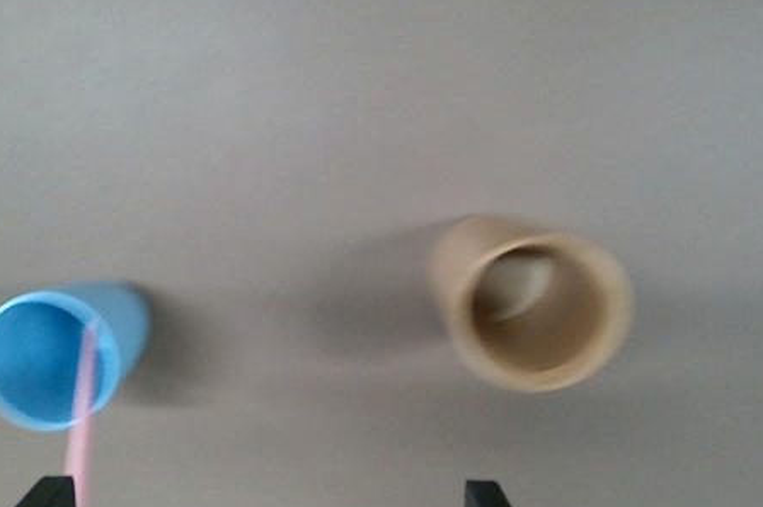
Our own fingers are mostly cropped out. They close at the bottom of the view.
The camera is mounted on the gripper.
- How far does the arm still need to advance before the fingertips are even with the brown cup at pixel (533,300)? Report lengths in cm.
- 28.1 cm or so.
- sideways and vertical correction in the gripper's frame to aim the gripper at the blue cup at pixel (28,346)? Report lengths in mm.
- Go 174 mm left and 28 mm down.
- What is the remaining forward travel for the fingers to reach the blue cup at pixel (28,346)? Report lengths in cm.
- Roughly 25.6 cm.
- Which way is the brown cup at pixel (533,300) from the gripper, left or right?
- It's right for the brown cup at pixel (533,300).
